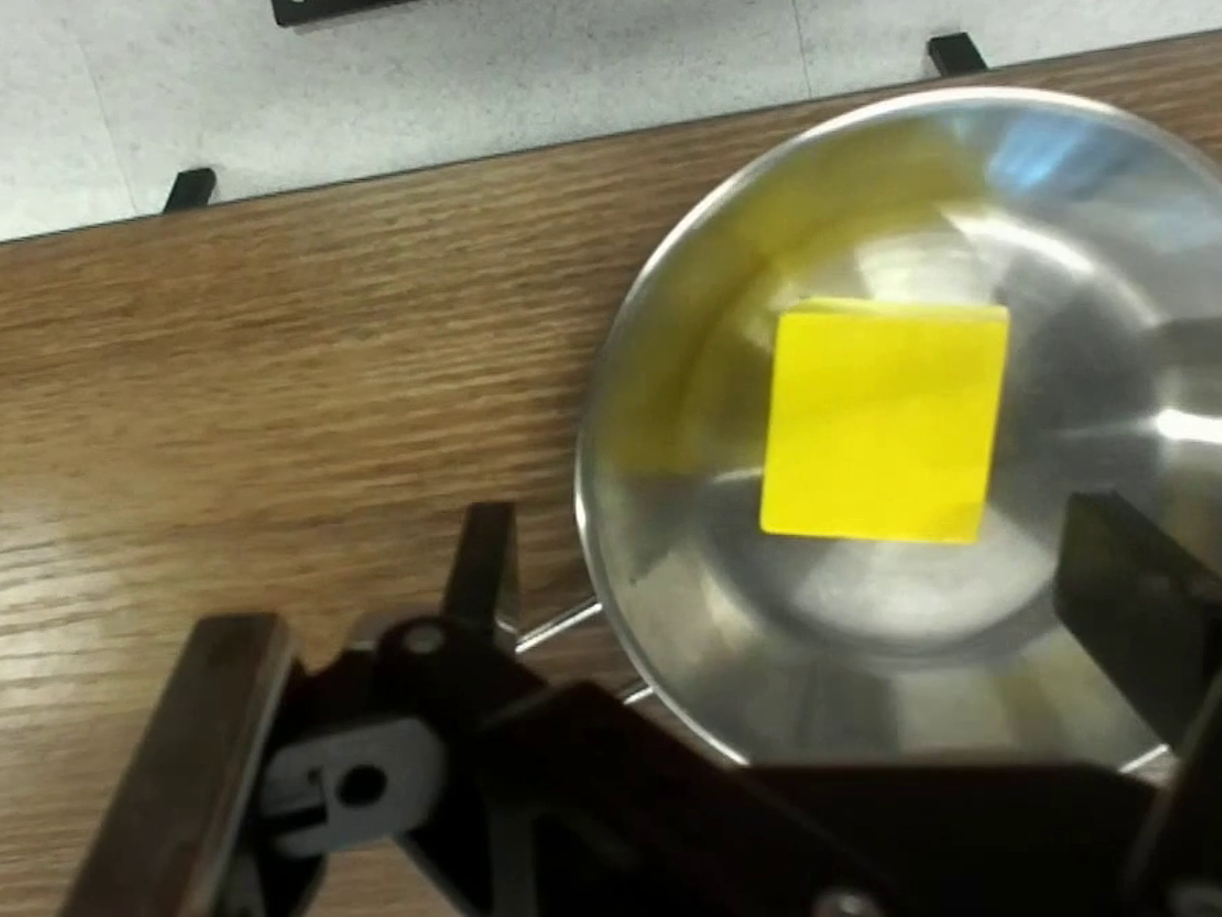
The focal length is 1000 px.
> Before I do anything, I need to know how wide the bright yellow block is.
approximately 1.5 in
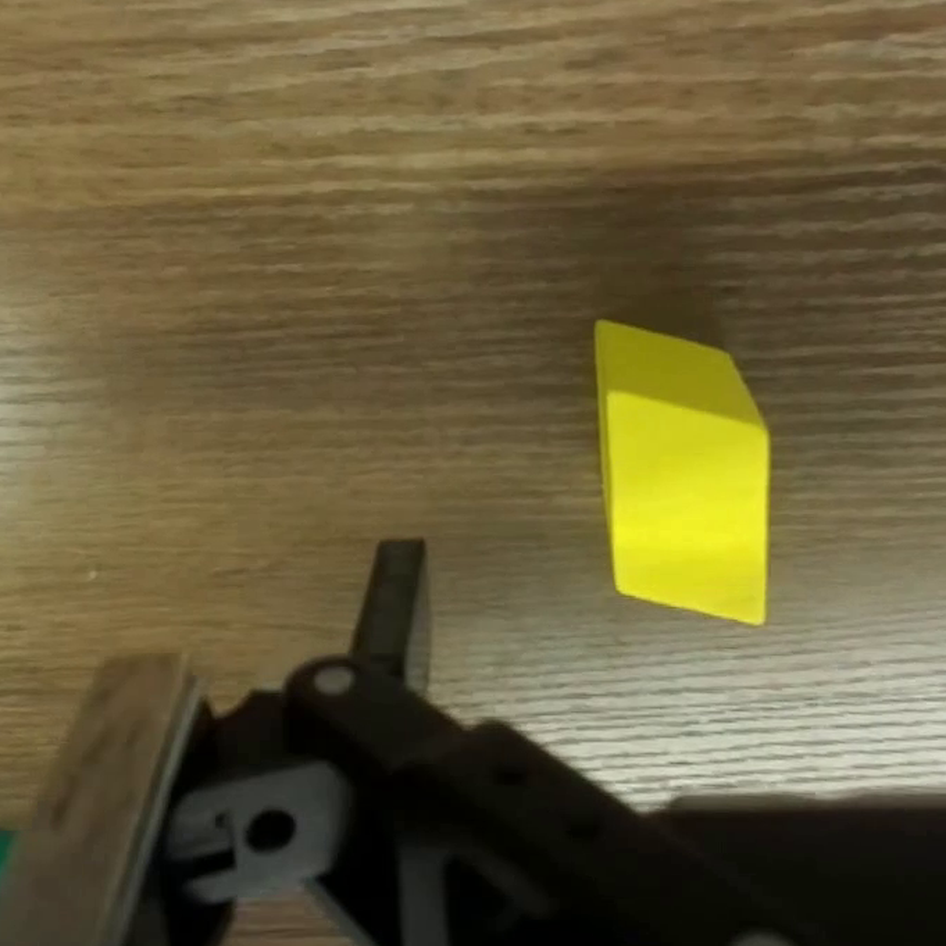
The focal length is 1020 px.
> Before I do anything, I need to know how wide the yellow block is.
approximately 1.1 in
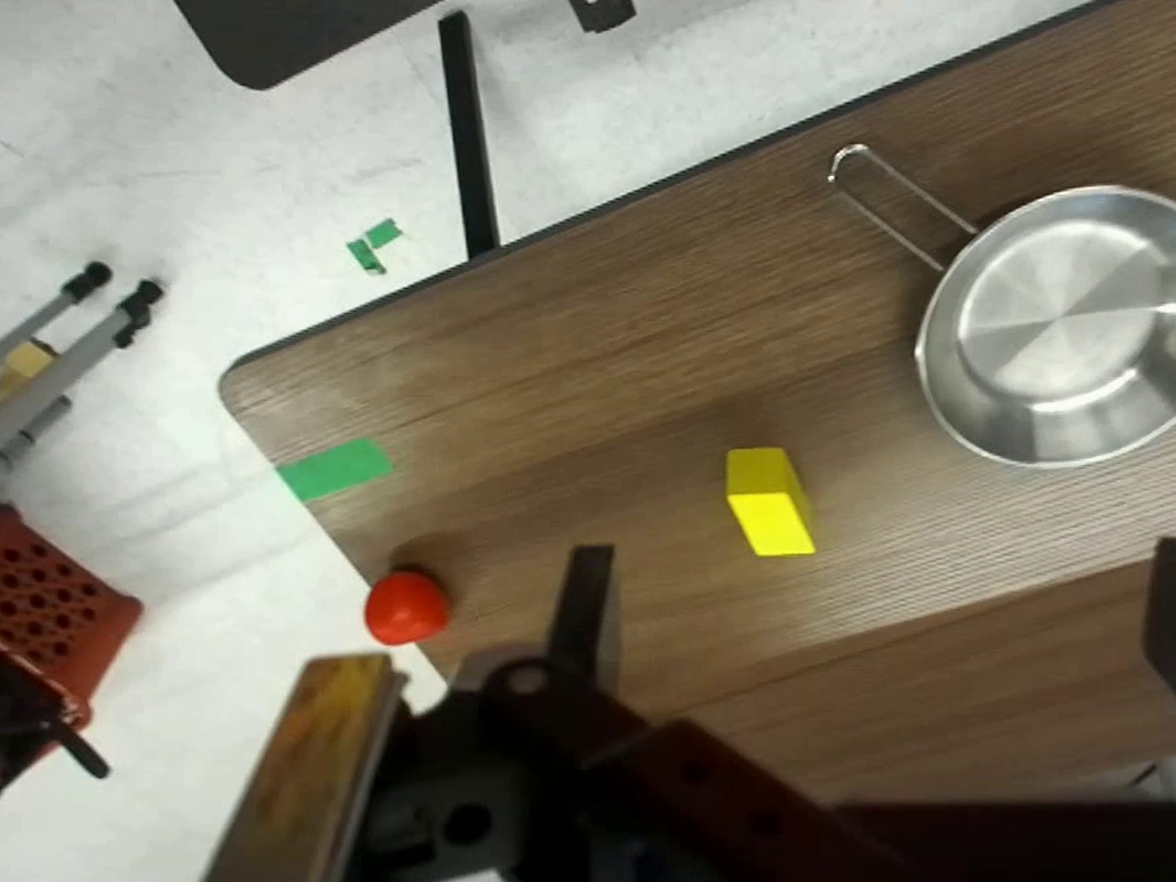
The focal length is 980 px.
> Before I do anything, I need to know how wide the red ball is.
approximately 1.6 in
